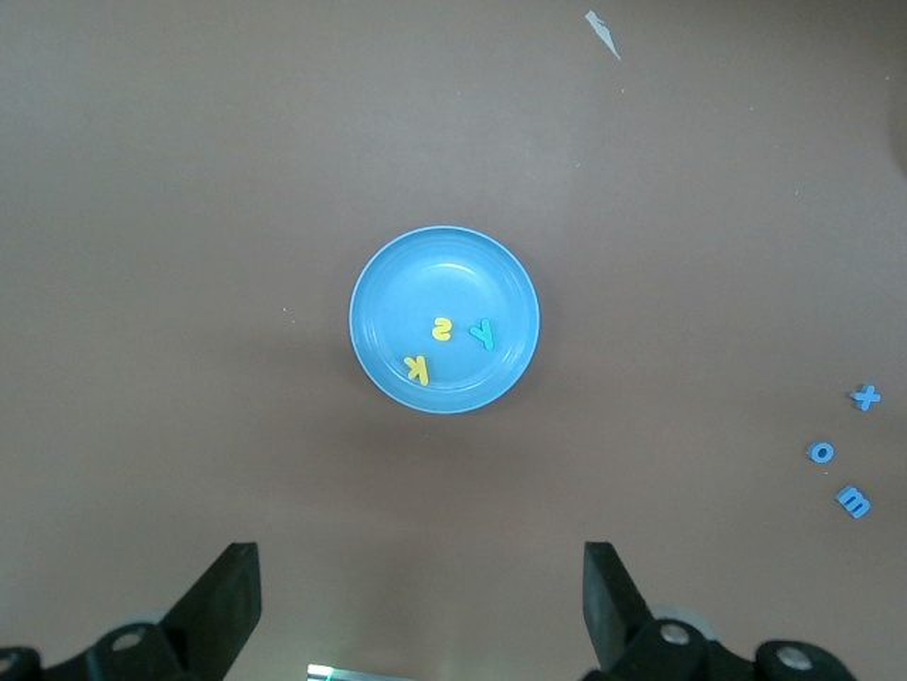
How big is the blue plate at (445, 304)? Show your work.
Actual size ≈ 19.7 cm
Opposite edges: (350, 319), (539, 319)
Apparent size = 539 - 350 = 189 px
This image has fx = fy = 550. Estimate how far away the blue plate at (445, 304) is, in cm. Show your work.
Depth = focal length * actual size / apparent size = 550 * 19.7 / 189 = 57.3 cm
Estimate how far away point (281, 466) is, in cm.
62.6
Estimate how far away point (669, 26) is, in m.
0.545
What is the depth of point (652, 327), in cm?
60.2
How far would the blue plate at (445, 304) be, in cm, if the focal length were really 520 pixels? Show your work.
Depth = focal length * actual size / apparent size = 520 * 19.7 / 189 = 54.2 cm
